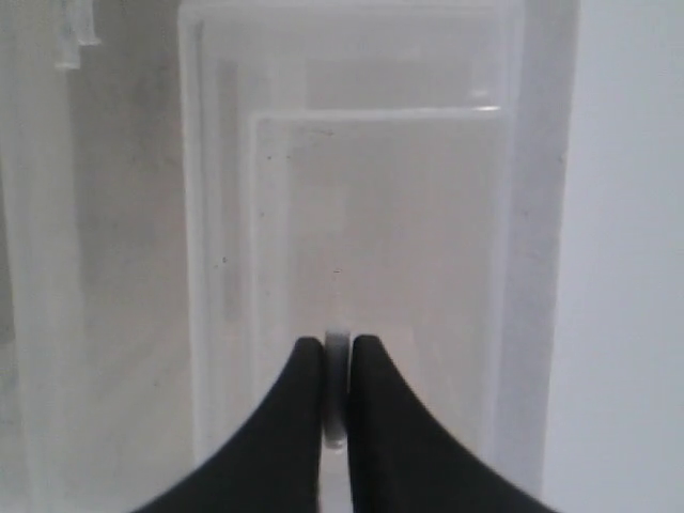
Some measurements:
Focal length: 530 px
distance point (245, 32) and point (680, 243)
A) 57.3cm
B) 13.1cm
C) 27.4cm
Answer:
B) 13.1cm
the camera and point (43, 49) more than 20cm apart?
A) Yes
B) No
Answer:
B) No
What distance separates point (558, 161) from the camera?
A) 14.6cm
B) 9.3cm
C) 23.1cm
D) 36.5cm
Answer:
A) 14.6cm
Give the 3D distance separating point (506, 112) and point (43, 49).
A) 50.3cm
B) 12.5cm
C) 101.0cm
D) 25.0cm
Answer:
B) 12.5cm
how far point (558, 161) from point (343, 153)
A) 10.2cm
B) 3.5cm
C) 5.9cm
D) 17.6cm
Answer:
C) 5.9cm
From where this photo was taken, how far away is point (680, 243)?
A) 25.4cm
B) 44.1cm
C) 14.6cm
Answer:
C) 14.6cm
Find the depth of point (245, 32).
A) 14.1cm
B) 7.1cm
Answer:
A) 14.1cm
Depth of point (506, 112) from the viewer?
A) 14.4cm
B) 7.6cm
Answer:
A) 14.4cm
